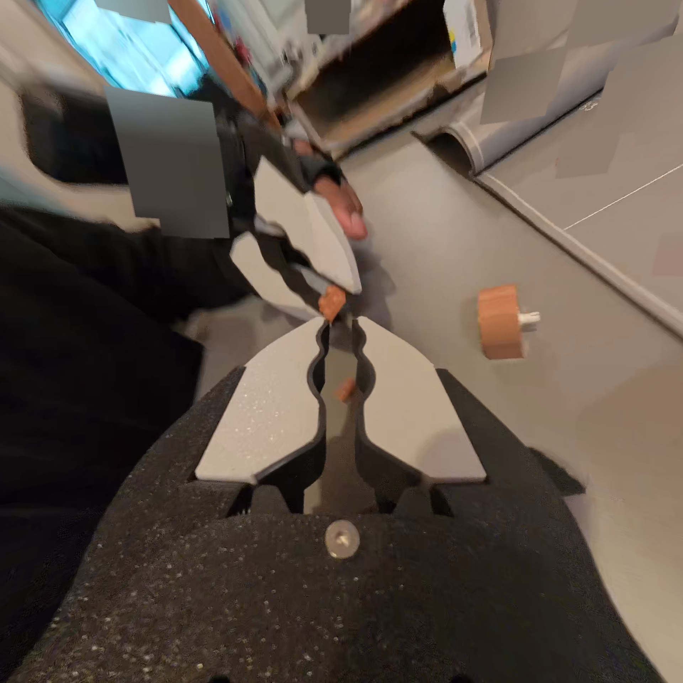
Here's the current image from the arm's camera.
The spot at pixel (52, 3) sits 306.4 cm from the camera.
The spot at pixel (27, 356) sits 22.4 cm from the camera.
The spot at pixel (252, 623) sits 4.1 cm from the camera.
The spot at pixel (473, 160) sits 20.9 cm from the camera.
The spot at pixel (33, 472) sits 18.6 cm from the camera.
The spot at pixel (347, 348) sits 21.5 cm from the camera.
